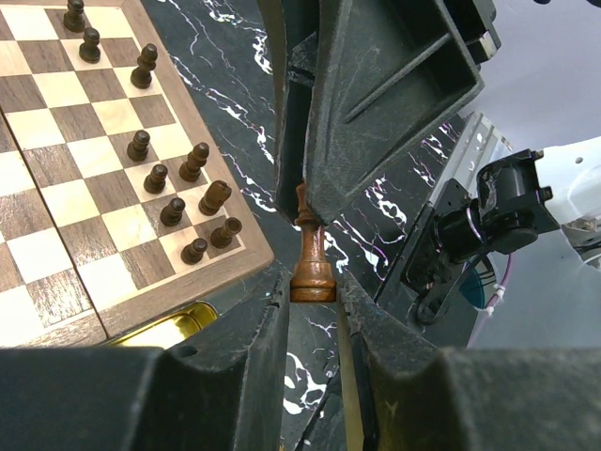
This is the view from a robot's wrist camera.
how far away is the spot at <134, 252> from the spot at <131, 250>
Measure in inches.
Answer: 0.1 inches
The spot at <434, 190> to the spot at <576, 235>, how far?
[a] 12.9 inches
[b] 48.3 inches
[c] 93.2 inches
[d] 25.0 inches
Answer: [a] 12.9 inches
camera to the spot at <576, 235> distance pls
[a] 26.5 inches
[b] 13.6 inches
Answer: [a] 26.5 inches
